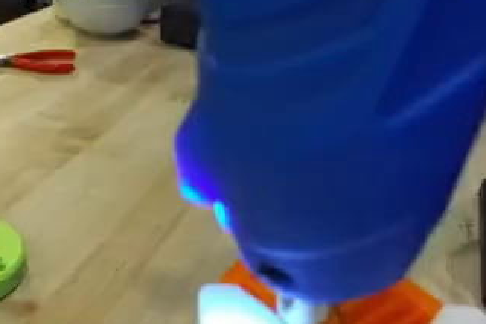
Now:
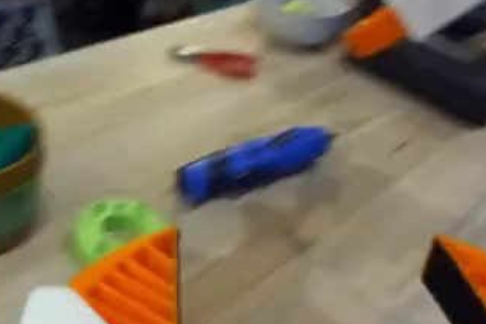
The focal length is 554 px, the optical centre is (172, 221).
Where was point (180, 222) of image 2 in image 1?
[37, 226]
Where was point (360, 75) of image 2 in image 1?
[182, 48]
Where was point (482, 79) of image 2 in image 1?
hidden
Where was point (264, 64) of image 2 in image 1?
[82, 57]
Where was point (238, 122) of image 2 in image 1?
[72, 114]
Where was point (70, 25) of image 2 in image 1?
out of view
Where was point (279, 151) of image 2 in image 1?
hidden
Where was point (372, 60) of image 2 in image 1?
[189, 31]
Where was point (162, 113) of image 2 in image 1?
out of view
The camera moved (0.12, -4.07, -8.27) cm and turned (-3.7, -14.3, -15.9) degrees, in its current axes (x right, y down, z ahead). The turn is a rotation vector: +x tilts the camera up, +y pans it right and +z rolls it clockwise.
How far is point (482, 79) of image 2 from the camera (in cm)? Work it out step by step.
Match in image 1: hidden, so can't triangulate
Estimated depth ≈ 75.1 cm
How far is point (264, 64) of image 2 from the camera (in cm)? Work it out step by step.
Match in image 1: (82, 57)
Lens distortion: small
Without the rotation = (82, 57) rotated by (3.7, 14.3, 15.9) degrees = (274, 18)
Parallax in y = 18 - 64 = -46 px
Pixels from centre = 18 - 221 = -203 px
Depth = (focal length · move down - pixels from centre · move ahead) / parallax = (554 · (-4.07) - (-203) · (-8.27)) / (-46) = (-2254.78 - 1678.81) / (-46) = -3933.59 / (-46) = 85.5 cm
